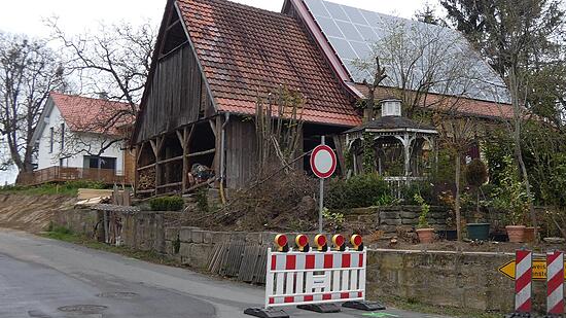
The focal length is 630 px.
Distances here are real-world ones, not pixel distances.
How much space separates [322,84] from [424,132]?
24.9ft

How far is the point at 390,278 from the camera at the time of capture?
12.1 meters

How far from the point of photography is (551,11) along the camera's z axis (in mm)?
18433

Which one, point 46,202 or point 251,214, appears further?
point 46,202

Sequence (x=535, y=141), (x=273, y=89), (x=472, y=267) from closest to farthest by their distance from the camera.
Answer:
(x=472, y=267)
(x=535, y=141)
(x=273, y=89)

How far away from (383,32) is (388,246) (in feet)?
56.6

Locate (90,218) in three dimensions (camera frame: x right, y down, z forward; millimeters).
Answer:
(-8268, 2568, 27482)

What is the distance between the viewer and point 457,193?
46.2 ft

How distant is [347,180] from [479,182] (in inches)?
140

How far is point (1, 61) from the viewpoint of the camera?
51.8 metres

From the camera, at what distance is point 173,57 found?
86.3 ft

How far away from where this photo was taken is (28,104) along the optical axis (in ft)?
176

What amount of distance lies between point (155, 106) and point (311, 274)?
63.0ft

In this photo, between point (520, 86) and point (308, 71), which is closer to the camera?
point (520, 86)

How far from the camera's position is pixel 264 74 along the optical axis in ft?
78.6

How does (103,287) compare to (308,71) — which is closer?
(103,287)

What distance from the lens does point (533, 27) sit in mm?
18077

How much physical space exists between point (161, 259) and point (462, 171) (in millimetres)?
9288

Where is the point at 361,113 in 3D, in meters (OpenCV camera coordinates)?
(3.09, -1.77, 24.68)

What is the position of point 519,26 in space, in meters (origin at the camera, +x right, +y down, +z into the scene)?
(6.57, -3.69, 17.36)

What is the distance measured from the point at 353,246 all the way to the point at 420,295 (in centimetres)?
188

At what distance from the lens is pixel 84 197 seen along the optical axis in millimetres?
36980

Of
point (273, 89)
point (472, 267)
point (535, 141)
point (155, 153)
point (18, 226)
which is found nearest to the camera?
point (472, 267)
